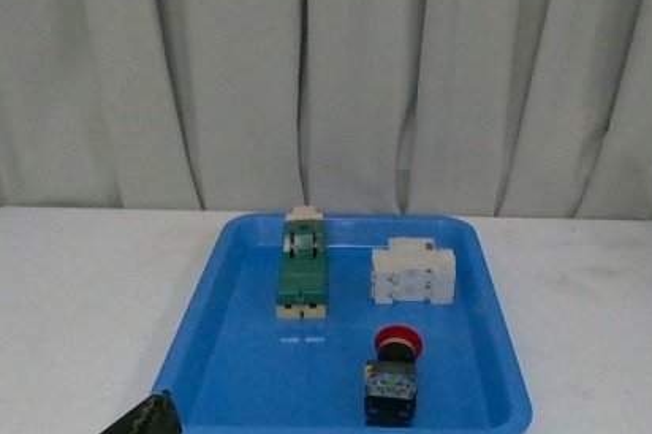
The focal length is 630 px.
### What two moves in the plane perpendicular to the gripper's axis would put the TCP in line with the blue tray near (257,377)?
Shift 9.4 cm to the left and 25.5 cm down.

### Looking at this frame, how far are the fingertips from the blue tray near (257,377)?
My estimate: 41.3 cm.

